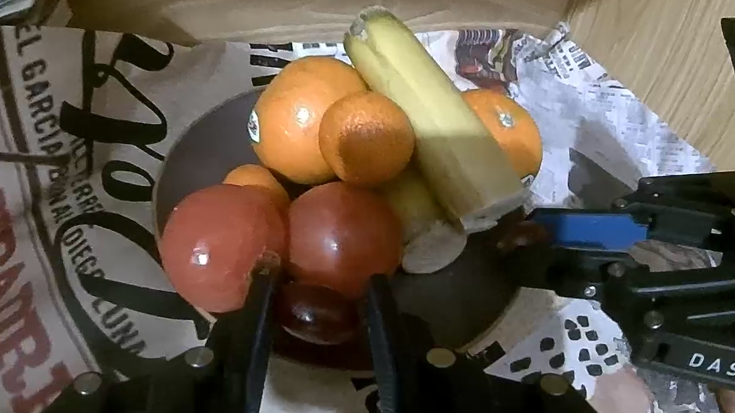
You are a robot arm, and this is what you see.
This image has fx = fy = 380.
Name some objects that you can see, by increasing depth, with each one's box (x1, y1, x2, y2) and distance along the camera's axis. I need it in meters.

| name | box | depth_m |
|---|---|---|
| red tomato | [159, 184, 287, 313] | 0.121 |
| red tomato | [288, 181, 402, 299] | 0.135 |
| orange fruit | [319, 91, 415, 187] | 0.137 |
| yellow banana | [344, 8, 526, 233] | 0.137 |
| dark brown bowl | [153, 90, 516, 370] | 0.160 |
| orange fruit | [223, 164, 290, 213] | 0.162 |
| orange fruit | [248, 57, 366, 185] | 0.168 |
| orange fruit | [462, 89, 542, 179] | 0.172 |

